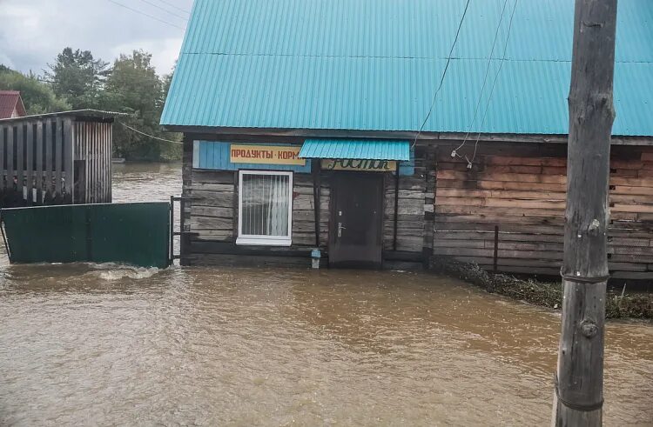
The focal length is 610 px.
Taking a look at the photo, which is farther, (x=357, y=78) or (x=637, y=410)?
(x=357, y=78)

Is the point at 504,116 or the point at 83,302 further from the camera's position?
the point at 504,116

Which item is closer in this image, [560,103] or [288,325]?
[288,325]

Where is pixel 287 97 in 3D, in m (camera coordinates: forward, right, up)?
(13.20, -0.84, 2.51)

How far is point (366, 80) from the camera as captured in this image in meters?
13.6

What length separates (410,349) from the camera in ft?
27.3

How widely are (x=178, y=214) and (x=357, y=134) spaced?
11.4 metres

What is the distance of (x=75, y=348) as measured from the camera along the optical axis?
7965mm

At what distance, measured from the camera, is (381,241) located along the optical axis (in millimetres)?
12859

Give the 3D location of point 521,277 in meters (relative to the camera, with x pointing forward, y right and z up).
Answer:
(12.79, 4.08, -1.35)

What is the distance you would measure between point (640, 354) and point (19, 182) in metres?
15.7

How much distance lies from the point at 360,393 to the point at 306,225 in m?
6.53

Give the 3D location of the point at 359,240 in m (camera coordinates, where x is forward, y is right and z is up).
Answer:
(12.90, 0.69, -0.57)

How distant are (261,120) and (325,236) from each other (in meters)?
2.78

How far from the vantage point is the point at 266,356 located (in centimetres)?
786

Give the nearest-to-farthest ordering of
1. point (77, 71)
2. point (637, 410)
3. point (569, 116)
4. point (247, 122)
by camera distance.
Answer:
point (569, 116) → point (637, 410) → point (247, 122) → point (77, 71)

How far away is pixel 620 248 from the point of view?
1267cm

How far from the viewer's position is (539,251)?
12680 millimetres

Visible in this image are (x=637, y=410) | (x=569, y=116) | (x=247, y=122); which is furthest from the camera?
(x=247, y=122)

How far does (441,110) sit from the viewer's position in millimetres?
12883

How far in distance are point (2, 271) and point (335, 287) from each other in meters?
6.80

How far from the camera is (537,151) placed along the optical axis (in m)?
12.6

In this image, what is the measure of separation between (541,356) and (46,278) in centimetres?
909
